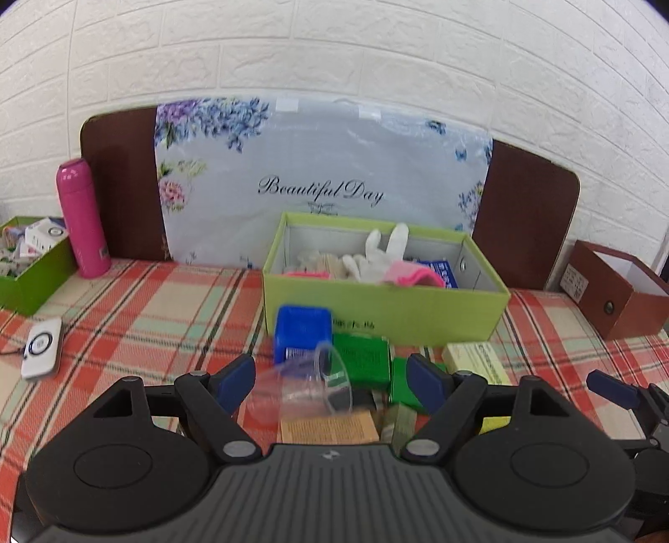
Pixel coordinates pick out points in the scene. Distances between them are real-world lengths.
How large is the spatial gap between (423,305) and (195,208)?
346 millimetres

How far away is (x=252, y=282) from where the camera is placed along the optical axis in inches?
17.49

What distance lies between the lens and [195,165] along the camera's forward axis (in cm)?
38.7

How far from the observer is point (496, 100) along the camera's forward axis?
1.177ft

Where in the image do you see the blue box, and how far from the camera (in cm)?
(302,332), 29.1 cm

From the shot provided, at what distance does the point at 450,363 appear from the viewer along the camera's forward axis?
33.0cm

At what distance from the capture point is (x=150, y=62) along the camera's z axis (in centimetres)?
31.4

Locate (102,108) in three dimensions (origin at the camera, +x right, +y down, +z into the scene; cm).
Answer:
(-36.8, -28.2, 34.1)

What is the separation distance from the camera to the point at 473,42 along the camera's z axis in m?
0.311

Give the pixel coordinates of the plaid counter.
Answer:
(146, 309)

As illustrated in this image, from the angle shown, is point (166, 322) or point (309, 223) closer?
point (166, 322)

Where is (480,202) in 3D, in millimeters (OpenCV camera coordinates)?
(231, -124, 429)

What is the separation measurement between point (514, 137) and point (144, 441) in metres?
0.541

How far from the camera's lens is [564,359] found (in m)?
0.357

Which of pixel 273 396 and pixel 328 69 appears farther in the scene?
pixel 328 69

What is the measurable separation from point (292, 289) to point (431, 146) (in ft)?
0.895

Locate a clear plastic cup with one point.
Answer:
(310, 386)

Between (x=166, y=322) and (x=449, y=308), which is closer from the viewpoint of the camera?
(x=449, y=308)

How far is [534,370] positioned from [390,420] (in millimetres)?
239

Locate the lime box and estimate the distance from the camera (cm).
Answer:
(389,305), 32.3 cm

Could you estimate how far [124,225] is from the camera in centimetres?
43.8
